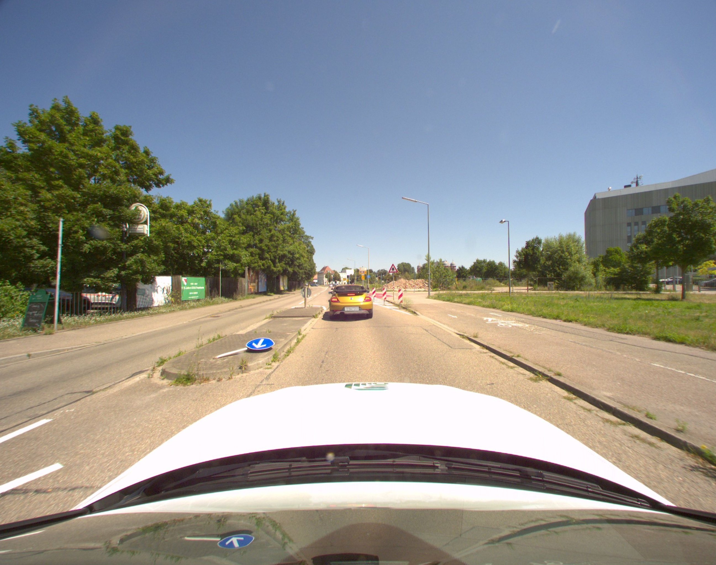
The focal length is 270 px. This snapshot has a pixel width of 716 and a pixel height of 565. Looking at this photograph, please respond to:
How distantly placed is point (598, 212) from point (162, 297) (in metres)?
96.3

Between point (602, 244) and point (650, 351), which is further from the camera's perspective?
point (602, 244)

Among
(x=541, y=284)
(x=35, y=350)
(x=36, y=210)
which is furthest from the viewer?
(x=541, y=284)

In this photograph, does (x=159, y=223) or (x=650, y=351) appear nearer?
(x=650, y=351)

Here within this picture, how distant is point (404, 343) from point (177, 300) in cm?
1617

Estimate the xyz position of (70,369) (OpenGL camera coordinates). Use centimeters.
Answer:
(-561, -167, -514)

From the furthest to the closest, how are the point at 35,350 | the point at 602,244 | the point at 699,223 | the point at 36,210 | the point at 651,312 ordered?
the point at 602,244, the point at 699,223, the point at 36,210, the point at 651,312, the point at 35,350

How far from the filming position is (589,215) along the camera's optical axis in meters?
79.8

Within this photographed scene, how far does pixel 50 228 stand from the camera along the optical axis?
10441 millimetres

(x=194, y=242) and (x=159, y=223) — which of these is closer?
(x=159, y=223)

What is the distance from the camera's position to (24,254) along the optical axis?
9.97 metres

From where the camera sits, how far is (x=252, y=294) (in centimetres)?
2616

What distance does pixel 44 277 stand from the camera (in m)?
10.8

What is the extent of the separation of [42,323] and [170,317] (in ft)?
14.8

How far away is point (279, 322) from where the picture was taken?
422 inches

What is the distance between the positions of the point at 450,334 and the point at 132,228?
14.8m

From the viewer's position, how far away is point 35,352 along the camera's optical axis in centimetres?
623

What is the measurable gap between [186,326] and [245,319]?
2.29 m

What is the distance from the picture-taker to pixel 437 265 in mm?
46293

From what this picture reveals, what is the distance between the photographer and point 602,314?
9569 millimetres

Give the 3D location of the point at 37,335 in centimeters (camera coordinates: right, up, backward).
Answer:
(-958, -157, -788)

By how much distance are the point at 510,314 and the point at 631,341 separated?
5.05 metres

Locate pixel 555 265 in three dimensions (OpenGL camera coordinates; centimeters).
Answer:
(2963, 231, -4123)
